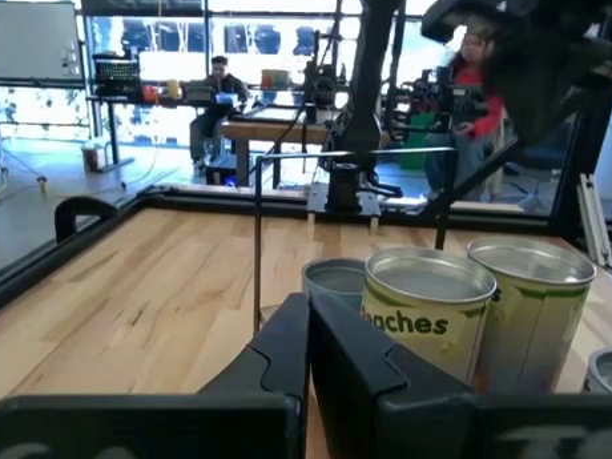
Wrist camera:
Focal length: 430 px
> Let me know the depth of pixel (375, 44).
63.1 cm
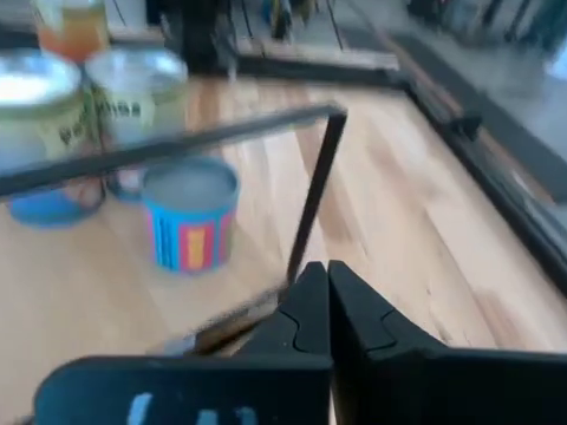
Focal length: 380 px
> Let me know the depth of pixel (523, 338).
31.4 cm
